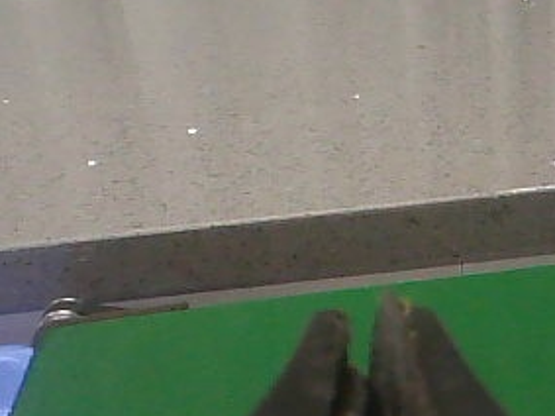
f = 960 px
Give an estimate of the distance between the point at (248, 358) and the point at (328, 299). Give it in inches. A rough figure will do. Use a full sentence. Taking depth into account, the point at (248, 358) and the point at (328, 299) are 2 inches apart.
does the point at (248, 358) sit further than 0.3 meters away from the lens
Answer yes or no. Yes.
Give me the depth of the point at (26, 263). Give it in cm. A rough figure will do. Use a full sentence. The camera sees the point at (26, 263) at a depth of 56 centimeters.
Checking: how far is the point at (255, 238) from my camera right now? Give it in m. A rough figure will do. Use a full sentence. The distance between the lens and the point at (255, 238) is 0.56 meters.
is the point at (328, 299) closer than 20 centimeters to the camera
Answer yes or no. No.
